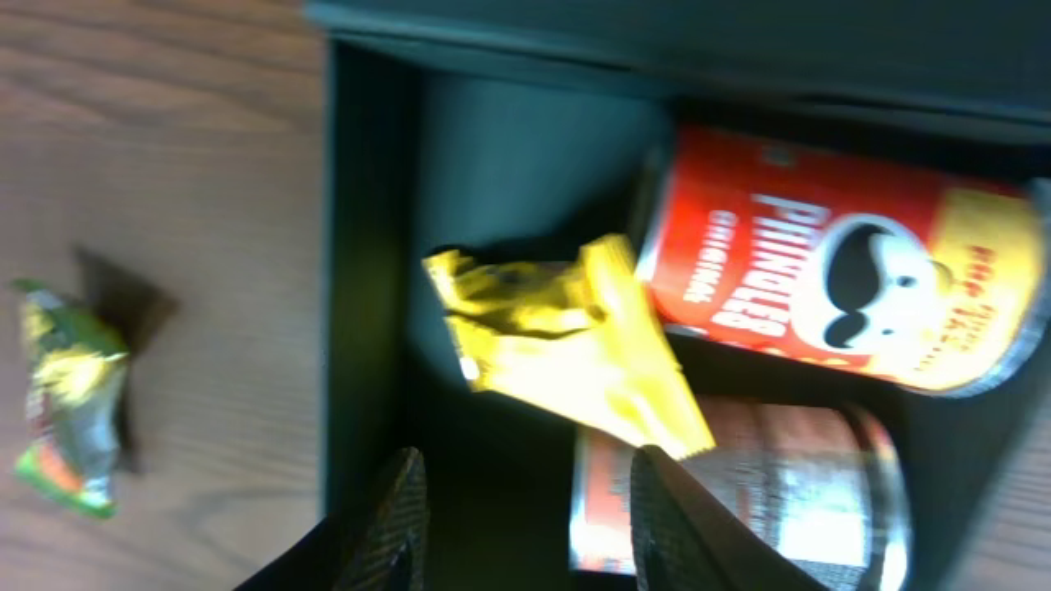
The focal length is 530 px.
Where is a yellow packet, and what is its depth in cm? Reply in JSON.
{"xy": [564, 347], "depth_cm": 15.3}
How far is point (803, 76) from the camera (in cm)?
11.8
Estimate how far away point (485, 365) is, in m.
0.170
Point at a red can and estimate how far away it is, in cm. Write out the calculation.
Position in the image: (841, 261)
Edges: (649, 233), (1038, 296)
Span in the image = √((1038 - 649)² + (296 - 233)²) = 394 px
Physical span ≈ 10.0 cm
Depth = focal length · physical span / span in the image = 530 · 10.0 / 394 = 13.5 cm
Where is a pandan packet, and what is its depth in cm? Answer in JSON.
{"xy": [74, 347], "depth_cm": 23.1}
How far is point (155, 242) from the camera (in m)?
0.247
